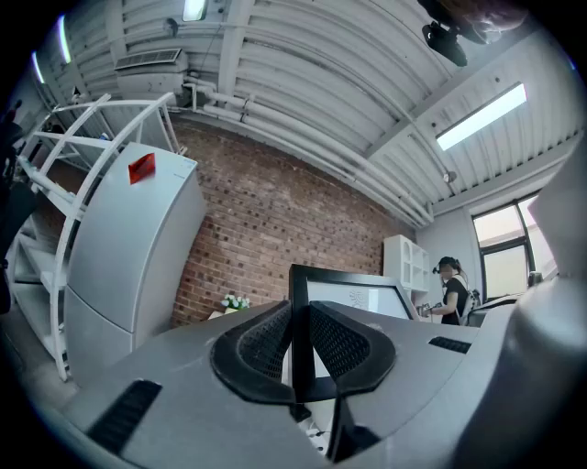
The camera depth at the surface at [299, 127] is 116.2 centimetres.
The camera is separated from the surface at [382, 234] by 182.0 centimetres.
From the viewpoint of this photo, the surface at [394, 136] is 113.8 centimetres away.
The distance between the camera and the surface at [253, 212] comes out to 121.6 centimetres.
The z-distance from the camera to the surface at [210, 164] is 115.3 centimetres.
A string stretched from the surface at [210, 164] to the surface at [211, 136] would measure 41.3 centimetres.
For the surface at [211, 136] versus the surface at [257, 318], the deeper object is the surface at [211, 136].
